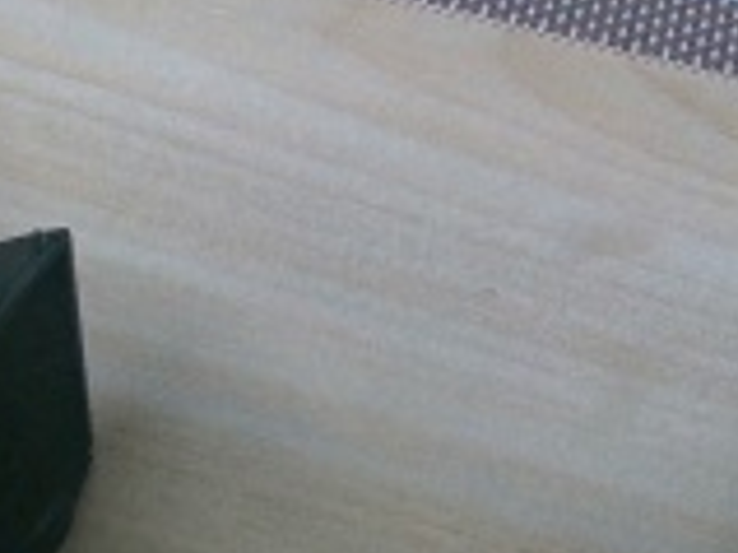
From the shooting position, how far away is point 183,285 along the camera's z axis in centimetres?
11.1

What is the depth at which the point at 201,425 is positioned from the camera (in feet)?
0.342

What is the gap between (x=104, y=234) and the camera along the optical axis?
0.114m

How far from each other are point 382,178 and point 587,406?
0.034 m

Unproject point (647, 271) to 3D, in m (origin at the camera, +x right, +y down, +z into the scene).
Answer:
(0.031, -0.001, 0.110)

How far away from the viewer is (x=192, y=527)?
100 millimetres

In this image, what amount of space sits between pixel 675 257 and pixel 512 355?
2.2cm

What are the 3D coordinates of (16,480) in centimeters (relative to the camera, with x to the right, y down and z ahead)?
(-2.6, 1.5, 7.7)

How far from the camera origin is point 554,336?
10.7cm

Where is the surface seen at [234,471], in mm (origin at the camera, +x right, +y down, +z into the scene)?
(-13, 19, 102)

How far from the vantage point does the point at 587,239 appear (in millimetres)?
112

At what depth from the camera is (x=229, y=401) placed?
0.105m

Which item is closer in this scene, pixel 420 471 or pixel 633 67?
pixel 420 471

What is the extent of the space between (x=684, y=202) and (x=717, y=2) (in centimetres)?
3.1

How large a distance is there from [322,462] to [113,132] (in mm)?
47

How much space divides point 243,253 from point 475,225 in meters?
0.026

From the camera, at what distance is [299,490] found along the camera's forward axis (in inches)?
3.98

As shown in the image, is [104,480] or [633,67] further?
[633,67]

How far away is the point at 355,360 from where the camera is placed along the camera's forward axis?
10.7 centimetres
